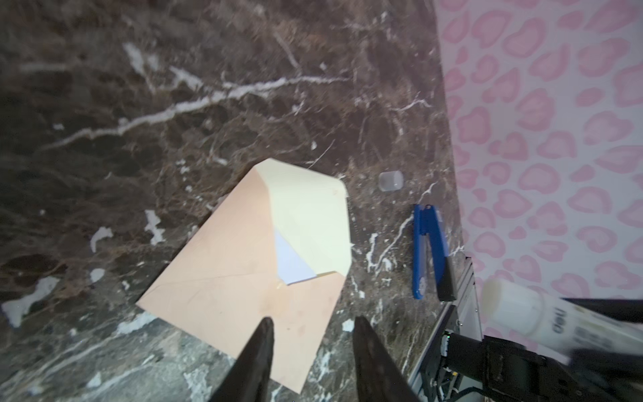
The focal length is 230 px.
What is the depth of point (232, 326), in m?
0.167
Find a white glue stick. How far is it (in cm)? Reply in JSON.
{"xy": [566, 327], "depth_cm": 10.9}
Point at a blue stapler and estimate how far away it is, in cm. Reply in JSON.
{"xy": [427, 219], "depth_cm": 38.6}
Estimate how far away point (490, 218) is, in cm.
61.9
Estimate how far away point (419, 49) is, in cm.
46.4
